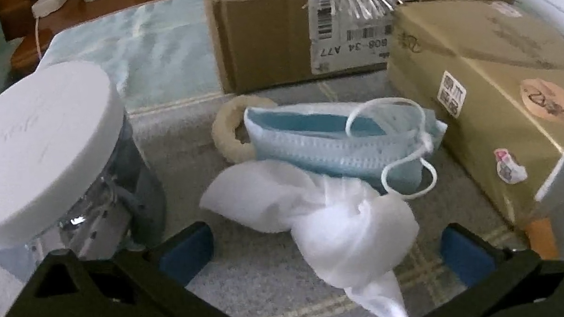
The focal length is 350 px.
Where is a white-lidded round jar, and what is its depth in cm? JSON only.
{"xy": [49, 167], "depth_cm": 8.9}
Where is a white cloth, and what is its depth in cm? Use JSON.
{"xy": [351, 233], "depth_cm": 11.7}
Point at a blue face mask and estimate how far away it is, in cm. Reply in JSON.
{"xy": [380, 142], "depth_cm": 14.2}
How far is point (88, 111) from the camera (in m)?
0.11
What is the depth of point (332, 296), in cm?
13.4
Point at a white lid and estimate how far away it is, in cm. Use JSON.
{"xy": [39, 146], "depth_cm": 9.5}
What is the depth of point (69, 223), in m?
0.10
